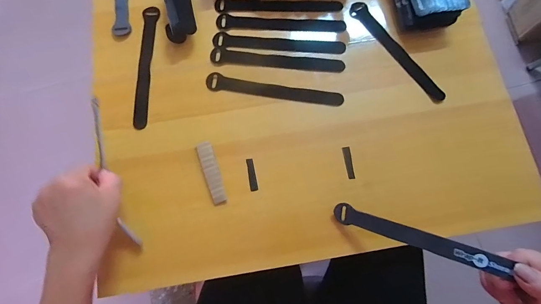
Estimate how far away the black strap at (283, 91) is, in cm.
43.3
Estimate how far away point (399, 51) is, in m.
0.441
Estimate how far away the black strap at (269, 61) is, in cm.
44.6
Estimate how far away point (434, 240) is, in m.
0.329
